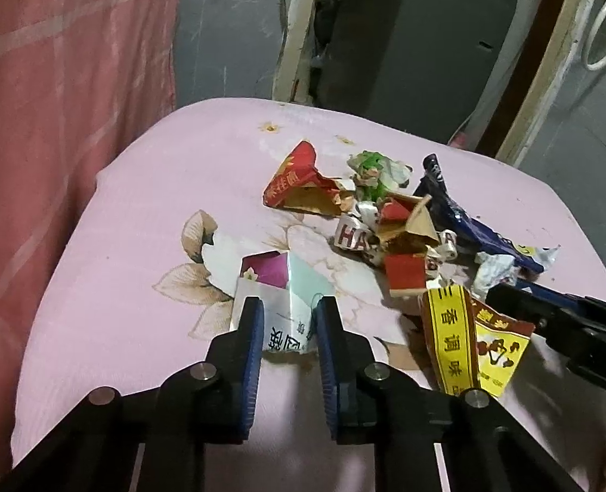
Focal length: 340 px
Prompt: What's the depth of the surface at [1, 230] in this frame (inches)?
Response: 4.4

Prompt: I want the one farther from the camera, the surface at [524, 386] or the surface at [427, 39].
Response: surface at [427, 39]

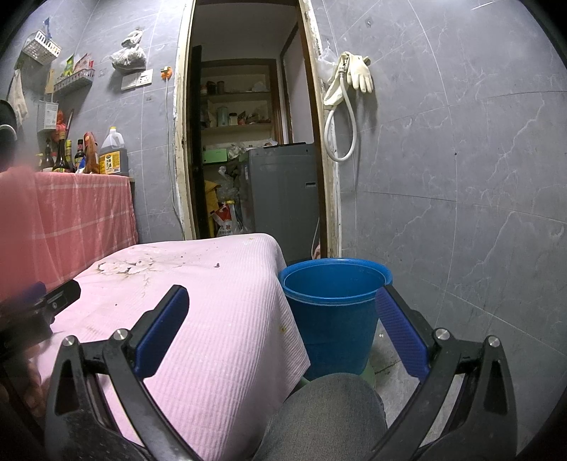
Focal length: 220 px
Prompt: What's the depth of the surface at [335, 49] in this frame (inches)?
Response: 34.7

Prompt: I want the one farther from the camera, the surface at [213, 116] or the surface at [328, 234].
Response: surface at [213, 116]

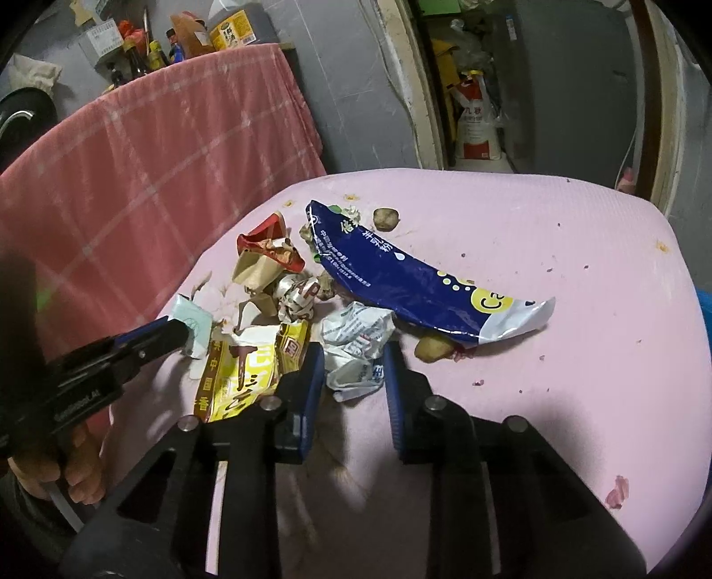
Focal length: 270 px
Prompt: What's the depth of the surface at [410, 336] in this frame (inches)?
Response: 5.1

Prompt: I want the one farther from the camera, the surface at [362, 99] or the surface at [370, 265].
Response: surface at [362, 99]

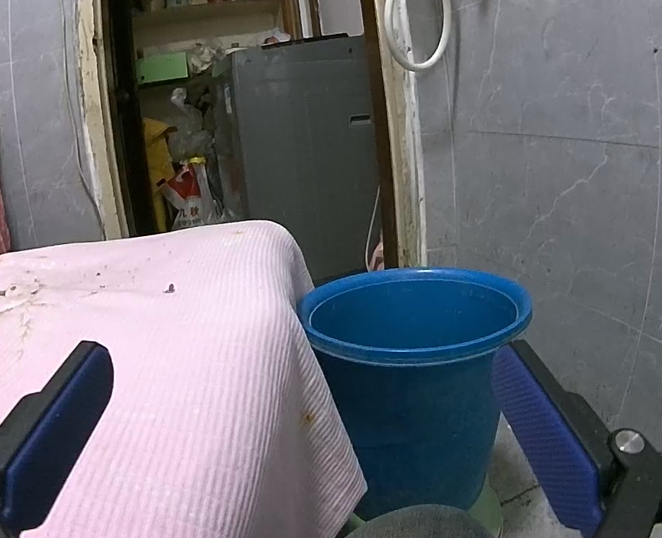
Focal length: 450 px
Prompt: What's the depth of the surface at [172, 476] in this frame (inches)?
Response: 7.2

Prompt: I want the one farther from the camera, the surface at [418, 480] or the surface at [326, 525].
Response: surface at [418, 480]

